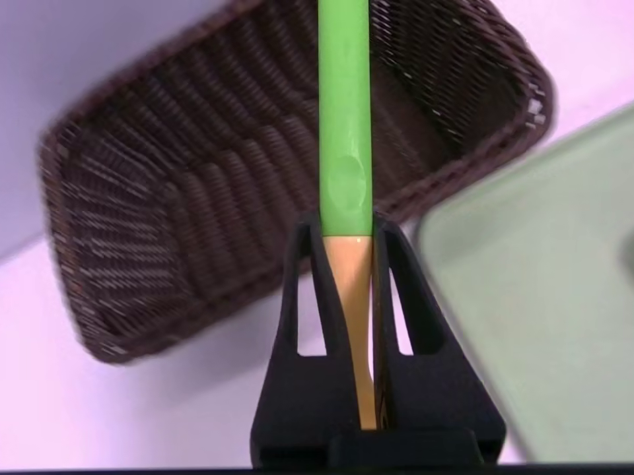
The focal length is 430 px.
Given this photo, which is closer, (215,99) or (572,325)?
(572,325)

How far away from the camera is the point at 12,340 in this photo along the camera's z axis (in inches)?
15.86

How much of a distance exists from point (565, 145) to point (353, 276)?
0.826 feet

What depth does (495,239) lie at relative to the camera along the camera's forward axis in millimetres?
290

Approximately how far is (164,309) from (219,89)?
169 millimetres

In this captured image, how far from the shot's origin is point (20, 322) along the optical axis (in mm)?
407

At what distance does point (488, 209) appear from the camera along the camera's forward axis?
0.978 feet

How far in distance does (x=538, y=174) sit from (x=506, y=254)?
6.2 cm

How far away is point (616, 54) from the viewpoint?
1.012ft

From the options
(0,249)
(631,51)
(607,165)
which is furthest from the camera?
(0,249)

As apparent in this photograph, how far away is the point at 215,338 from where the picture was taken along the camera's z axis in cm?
33.5

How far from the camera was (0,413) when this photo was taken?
1.242 ft

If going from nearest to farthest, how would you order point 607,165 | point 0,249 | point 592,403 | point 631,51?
point 592,403 → point 607,165 → point 631,51 → point 0,249

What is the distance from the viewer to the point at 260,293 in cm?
23.4

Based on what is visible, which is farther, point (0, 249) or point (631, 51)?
point (0, 249)

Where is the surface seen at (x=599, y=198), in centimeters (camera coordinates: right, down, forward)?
(18.5, -2.5, 27.8)

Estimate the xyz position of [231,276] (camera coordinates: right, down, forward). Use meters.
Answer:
(-0.065, 0.030, 0.325)

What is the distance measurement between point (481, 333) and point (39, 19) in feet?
1.16

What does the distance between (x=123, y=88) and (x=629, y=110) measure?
34.7cm

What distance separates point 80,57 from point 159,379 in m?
0.25

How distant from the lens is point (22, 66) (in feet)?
0.96

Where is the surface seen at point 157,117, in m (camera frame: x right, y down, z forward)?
(-0.122, -0.091, 0.323)

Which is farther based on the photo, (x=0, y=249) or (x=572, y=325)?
(x=0, y=249)
